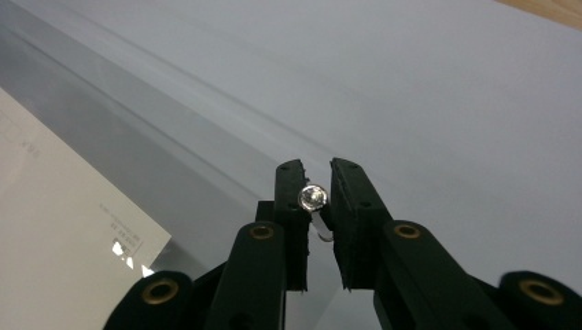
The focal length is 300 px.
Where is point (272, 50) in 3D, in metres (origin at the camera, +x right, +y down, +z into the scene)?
(-0.014, -0.090, 0.234)

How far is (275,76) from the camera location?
8.82 inches

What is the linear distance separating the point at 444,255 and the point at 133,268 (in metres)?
0.173

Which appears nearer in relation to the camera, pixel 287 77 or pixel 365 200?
pixel 365 200

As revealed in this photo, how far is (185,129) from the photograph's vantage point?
0.689 feet

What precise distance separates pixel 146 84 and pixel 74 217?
0.106m

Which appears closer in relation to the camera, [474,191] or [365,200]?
[365,200]

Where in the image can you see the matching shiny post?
[313,197]

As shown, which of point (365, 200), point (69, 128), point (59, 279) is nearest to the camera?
point (365, 200)

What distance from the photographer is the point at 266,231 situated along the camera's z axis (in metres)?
0.072

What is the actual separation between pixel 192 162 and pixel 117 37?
14.2 cm

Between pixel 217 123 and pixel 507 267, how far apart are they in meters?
0.197

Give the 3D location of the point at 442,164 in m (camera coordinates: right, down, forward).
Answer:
(0.097, 0.000, 0.189)

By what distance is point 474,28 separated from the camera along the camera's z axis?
0.232 metres

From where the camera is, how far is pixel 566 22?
25.6 cm

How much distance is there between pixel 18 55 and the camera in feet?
0.814

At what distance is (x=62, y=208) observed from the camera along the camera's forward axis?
19.2 centimetres

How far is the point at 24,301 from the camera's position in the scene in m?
0.171
